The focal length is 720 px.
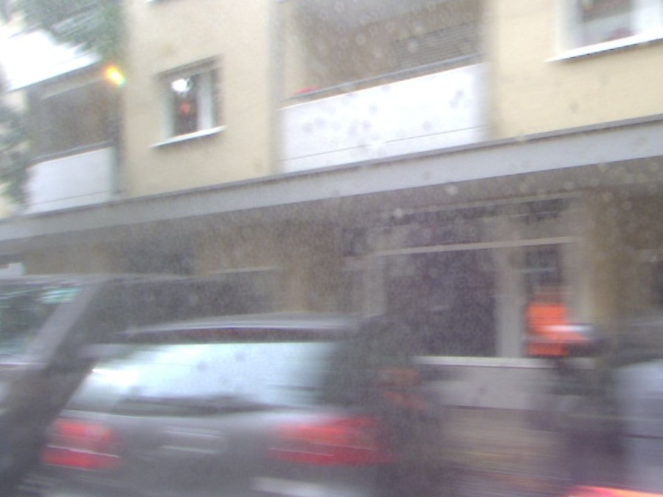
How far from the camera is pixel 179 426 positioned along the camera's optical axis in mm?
3271

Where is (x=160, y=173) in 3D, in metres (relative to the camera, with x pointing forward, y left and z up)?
(15.23, 3.27, 1.38)

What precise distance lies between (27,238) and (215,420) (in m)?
14.0

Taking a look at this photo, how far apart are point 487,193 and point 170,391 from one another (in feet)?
22.1

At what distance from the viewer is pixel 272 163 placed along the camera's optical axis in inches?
521

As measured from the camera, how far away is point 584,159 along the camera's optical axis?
25.7ft

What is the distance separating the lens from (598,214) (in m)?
9.17

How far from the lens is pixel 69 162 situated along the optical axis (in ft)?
54.8

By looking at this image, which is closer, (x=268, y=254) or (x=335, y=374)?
(x=335, y=374)

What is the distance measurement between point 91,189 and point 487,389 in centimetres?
977

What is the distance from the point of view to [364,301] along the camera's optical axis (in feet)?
42.4

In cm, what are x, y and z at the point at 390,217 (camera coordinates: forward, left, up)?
(1143, -96, 48)

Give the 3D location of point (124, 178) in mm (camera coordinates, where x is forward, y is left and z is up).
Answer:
(18098, 4681, 1520)

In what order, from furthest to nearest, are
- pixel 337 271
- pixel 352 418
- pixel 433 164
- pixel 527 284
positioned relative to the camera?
pixel 337 271 > pixel 527 284 > pixel 433 164 > pixel 352 418

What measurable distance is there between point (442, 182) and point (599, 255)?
2289 mm

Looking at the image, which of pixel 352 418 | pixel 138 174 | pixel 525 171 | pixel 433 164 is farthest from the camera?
pixel 138 174

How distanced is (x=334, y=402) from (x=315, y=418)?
0.12 m

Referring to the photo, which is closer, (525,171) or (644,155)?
(644,155)

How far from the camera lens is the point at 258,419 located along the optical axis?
3.26m

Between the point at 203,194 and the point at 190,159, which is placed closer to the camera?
the point at 203,194

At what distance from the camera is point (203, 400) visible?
11.8 feet

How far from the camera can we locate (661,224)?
32.3 feet

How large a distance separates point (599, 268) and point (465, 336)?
2.30m
